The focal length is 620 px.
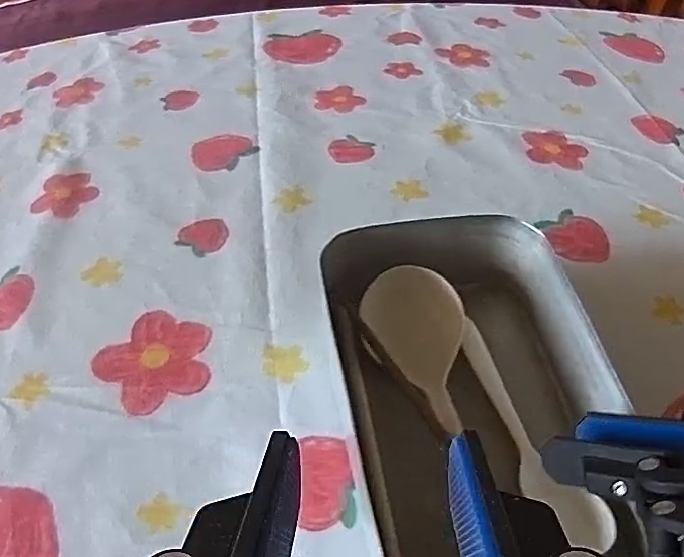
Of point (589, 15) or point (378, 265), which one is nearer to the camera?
point (378, 265)

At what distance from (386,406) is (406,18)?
499 mm

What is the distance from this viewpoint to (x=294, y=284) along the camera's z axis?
0.369m

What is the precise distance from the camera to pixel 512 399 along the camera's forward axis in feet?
1.014

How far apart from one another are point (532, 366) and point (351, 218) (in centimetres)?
15.7

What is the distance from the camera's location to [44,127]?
508mm

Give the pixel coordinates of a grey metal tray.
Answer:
[589,316]

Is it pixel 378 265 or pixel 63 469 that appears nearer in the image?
pixel 63 469

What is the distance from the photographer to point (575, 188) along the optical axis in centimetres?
43.5

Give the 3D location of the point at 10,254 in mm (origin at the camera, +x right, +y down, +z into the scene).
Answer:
(-234, -18, 391)

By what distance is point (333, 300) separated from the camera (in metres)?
0.316

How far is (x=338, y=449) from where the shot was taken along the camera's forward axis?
29.3 cm

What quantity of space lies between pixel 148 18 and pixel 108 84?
477 mm

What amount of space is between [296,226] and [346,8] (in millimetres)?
390

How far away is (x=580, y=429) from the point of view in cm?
22.1

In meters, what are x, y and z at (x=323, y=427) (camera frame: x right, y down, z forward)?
(-0.009, 0.074, 0.302)

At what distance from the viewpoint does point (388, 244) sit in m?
0.329

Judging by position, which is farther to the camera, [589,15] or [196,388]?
[589,15]
